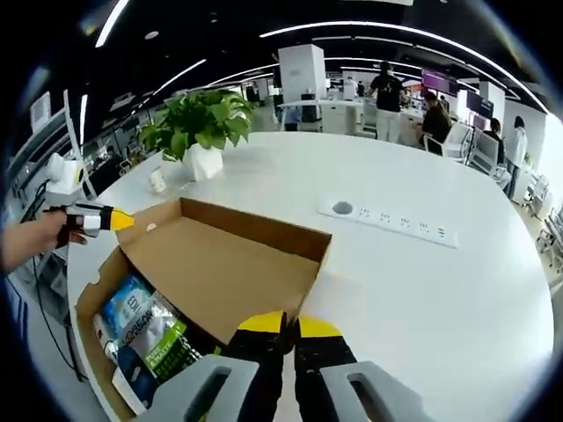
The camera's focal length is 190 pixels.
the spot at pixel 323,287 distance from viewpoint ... 23.6 cm.
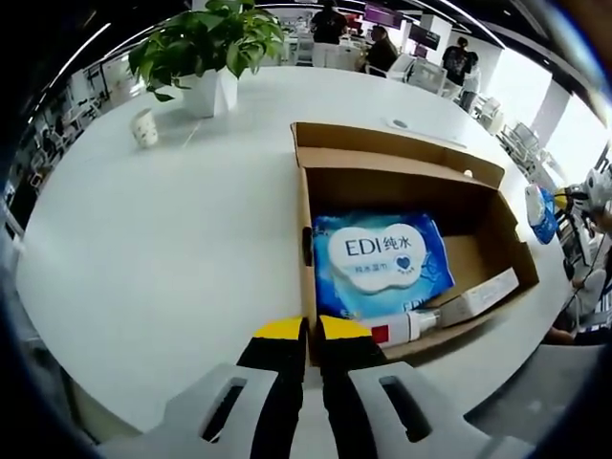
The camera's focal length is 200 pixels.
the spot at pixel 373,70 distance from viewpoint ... 188.4 cm.
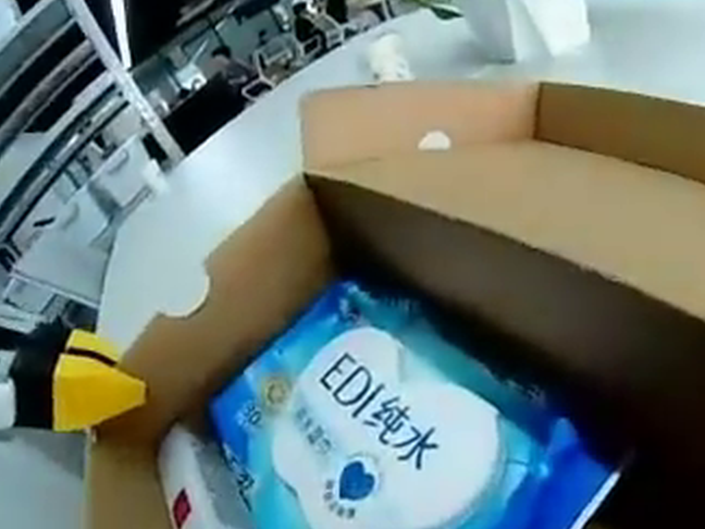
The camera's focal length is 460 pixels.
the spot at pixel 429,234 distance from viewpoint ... 13.4 cm.
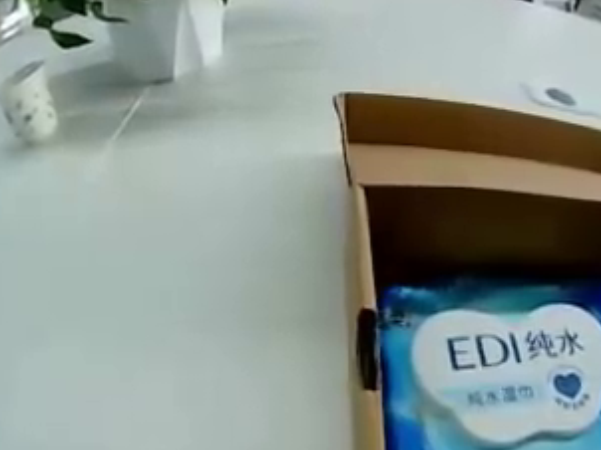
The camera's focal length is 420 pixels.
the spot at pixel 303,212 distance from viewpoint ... 29.7 cm.
